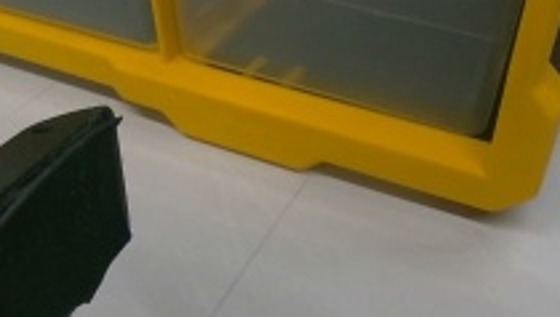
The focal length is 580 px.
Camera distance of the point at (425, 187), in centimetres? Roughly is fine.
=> 18 centimetres
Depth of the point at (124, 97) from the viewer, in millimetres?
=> 226 millimetres
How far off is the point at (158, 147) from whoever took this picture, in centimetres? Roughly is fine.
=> 22 centimetres
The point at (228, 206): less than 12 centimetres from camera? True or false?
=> False
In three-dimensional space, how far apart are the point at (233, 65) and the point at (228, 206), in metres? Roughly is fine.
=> 0.05 metres
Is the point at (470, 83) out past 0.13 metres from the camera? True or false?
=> True
